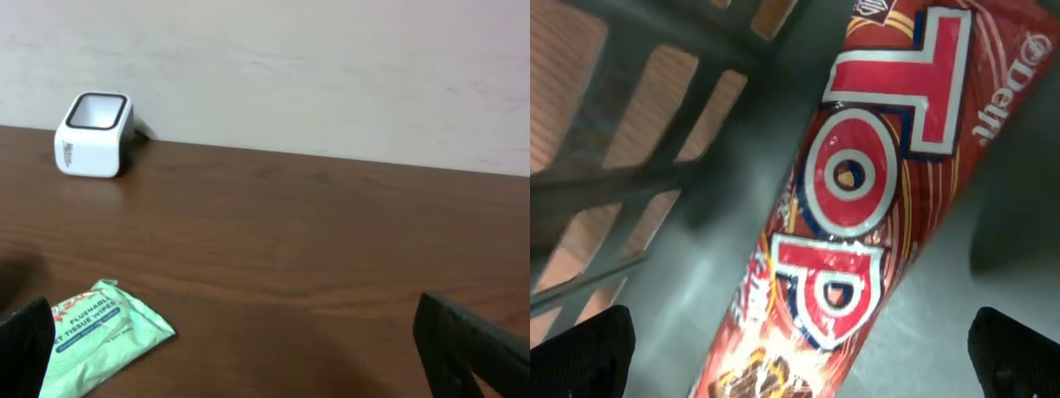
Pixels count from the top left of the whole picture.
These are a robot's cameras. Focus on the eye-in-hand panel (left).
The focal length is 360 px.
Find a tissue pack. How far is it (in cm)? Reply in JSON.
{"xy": [100, 331], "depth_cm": 24.9}
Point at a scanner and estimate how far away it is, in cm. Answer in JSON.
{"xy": [93, 135], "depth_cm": 46.2}
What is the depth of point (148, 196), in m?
0.461
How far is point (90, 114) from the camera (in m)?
0.491
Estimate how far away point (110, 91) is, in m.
0.588
